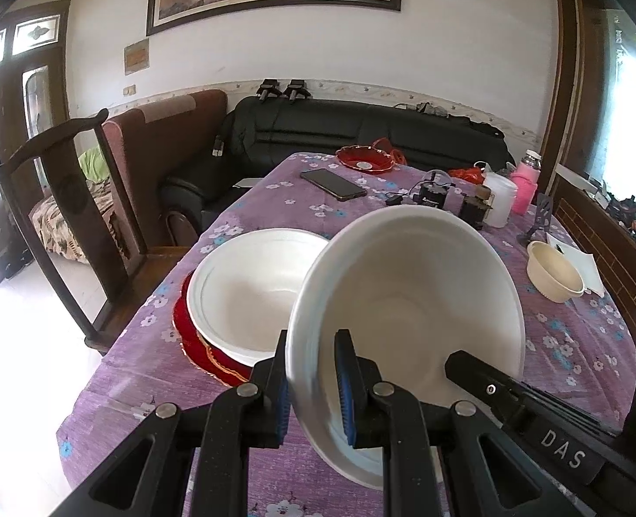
Q: distance between the red dish @ (365, 158) and the red plate @ (203, 348) in centimeters? -> 68.3 centimeters
How far does the spot at (276, 263) lie from the point of view of this shot in centimeters? -> 27.7 centimeters
What's the z-distance of the spot at (465, 59) from the camera in centimeters? -> 118.6 centimeters
Find the distance between the phone @ (332, 184) and the white bowl @ (408, 318). I need it in centimeters. -> 47.5 centimeters
Which is closer to the camera if you compare the red dish @ (365, 158) and the red plate @ (203, 348)? -> the red plate
Work out how far the phone @ (332, 184) is from the camera's viewpoint. I need it in centimeters. -> 57.9 centimeters
what depth is the purple floral tablecloth @ (151, 366) at
I need it in centimeters. -> 21.3 centimeters
Tell me which of the white bowl @ (408, 318) and the spot at (454, 468) is more distant from the lens. -> the white bowl @ (408, 318)
